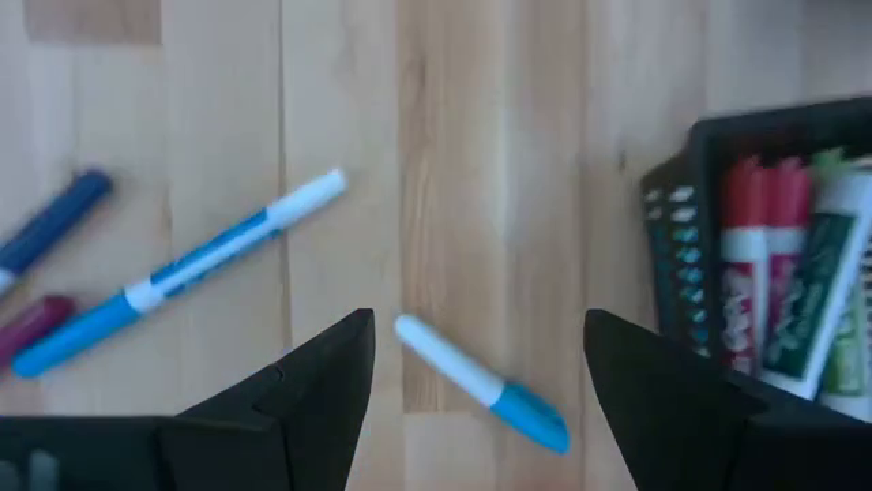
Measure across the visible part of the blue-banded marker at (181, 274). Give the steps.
Real size ~ 13.6 cm
Edges: (14, 371), (346, 179)
Size in the image = sqrt((346 - 14)**2 + (371 - 179)**2) = 384 px
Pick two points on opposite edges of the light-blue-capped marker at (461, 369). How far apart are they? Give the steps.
Real size ~ 8.9 cm
Edges: (394, 324), (569, 440)
Size in the image = sqrt((569 - 394)**2 + (440 - 324)**2) = 210 px
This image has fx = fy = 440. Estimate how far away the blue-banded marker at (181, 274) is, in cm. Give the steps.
Depth = focal length * real size / size in the image = 440 * 13.6 / 384 = 15.6 cm
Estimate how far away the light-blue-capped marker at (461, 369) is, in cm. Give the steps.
Depth = focal length * real size / size in the image = 440 * 8.9 / 210 = 18.6 cm
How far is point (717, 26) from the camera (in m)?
0.186
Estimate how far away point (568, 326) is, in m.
0.187
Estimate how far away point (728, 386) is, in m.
0.066
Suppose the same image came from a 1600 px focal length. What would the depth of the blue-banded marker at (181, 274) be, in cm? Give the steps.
Depth = focal length * real size / size in the image = 1600 * 13.6 / 384 = 56.7 cm
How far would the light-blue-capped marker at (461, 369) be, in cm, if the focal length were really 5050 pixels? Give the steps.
Depth = focal length * real size / size in the image = 5050 * 8.9 / 210 = 214.0 cm
